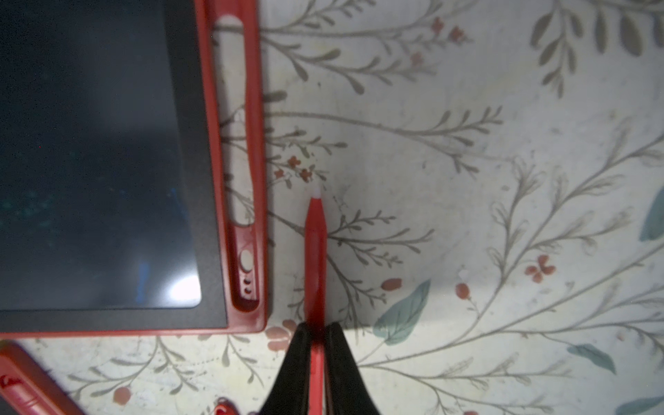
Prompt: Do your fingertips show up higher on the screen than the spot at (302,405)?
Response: Yes.

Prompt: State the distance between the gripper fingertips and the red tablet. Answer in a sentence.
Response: Distance is 81 mm.

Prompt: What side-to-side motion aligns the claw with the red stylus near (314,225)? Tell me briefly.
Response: Close to 3 mm to the left.

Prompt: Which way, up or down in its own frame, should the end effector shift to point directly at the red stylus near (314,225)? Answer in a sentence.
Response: Go up.

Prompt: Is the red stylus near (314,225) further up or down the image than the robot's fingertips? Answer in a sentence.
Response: In the image, the red stylus near (314,225) appears further up.

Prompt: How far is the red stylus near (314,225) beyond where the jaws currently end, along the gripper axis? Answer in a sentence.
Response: That'd be 9 mm.

